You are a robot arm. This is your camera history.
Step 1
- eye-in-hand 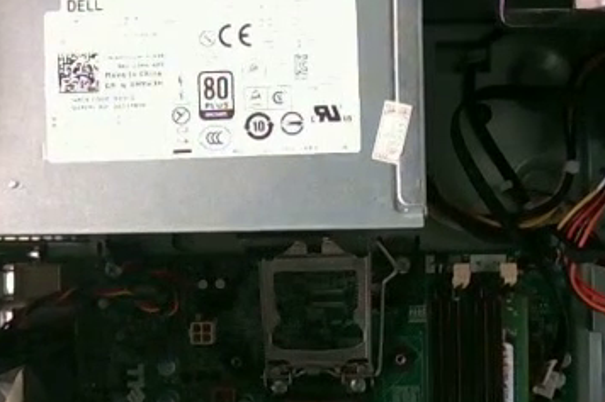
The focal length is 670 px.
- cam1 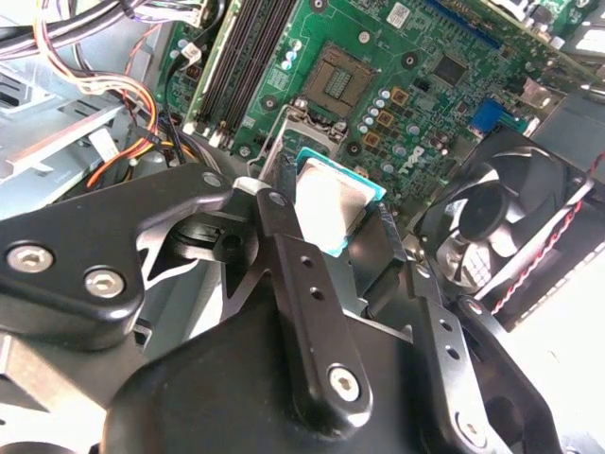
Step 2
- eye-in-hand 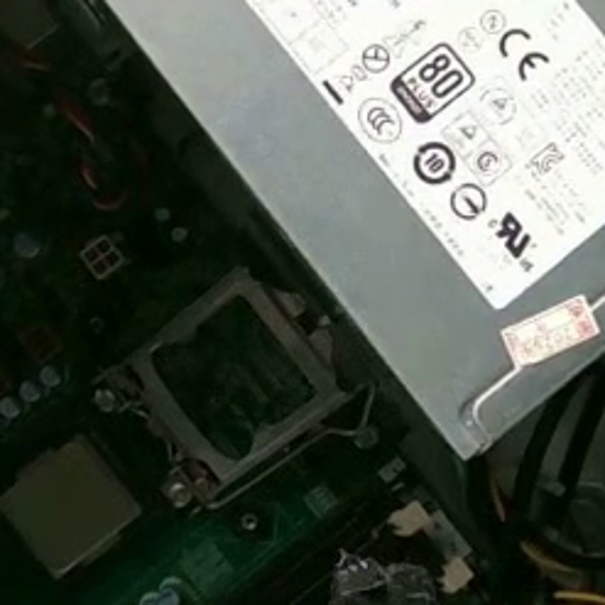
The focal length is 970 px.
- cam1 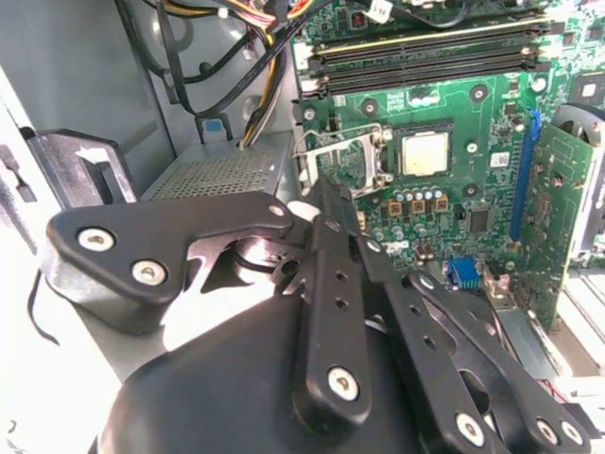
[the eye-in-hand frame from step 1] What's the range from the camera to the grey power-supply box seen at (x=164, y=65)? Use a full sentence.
Looking through the camera, the grey power-supply box seen at (x=164, y=65) is about 6.6 inches away.

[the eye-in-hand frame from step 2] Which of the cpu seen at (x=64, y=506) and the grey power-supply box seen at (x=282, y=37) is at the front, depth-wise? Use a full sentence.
Between the cpu seen at (x=64, y=506) and the grey power-supply box seen at (x=282, y=37), the one closer to the camera is the grey power-supply box.

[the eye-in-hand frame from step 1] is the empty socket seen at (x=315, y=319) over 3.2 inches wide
no

